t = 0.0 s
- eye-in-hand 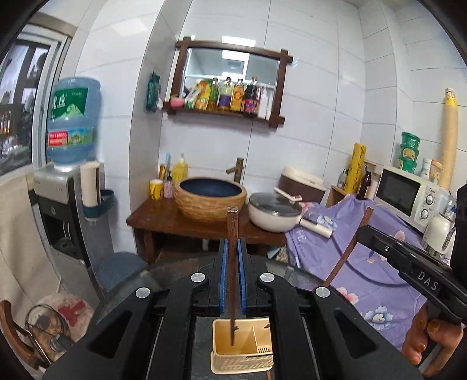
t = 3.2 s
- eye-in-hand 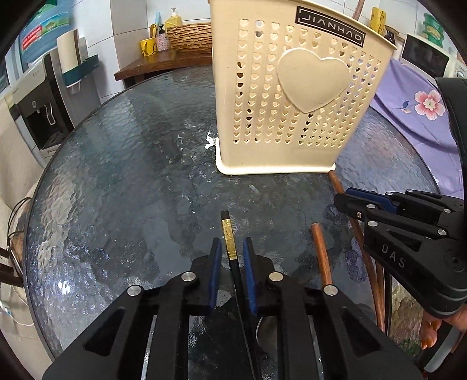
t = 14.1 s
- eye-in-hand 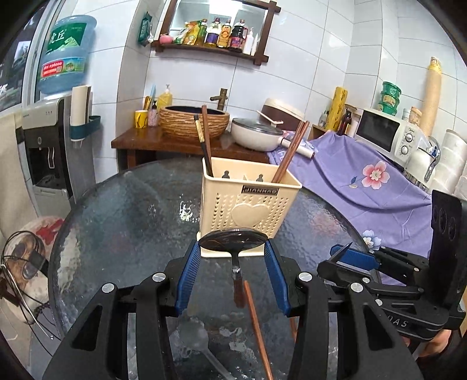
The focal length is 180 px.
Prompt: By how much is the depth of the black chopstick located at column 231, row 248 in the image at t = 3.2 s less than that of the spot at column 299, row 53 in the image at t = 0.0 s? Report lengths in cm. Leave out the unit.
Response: 77.4

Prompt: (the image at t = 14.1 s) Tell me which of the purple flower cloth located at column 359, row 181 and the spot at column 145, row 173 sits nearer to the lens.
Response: spot at column 145, row 173

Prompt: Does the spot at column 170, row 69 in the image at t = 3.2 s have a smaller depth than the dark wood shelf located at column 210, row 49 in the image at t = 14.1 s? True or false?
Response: true

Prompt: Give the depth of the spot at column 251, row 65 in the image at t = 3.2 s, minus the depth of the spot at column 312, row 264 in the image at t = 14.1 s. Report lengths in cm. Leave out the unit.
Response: -24.1

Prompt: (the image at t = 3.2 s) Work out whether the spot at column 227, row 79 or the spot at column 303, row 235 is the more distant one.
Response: spot at column 303, row 235

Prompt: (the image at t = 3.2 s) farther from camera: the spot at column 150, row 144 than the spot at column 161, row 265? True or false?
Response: true

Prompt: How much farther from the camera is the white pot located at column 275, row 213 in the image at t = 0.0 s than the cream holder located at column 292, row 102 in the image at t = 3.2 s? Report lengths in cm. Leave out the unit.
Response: 69.0

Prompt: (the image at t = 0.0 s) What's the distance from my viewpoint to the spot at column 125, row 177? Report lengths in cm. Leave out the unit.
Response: 75.5

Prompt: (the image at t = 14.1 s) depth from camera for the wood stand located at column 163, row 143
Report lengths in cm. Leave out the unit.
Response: 76.1

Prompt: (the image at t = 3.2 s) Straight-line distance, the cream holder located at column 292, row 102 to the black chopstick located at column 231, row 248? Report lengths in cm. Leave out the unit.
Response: 11.5

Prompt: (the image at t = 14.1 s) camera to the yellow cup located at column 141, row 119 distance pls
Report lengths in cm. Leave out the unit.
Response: 90.7

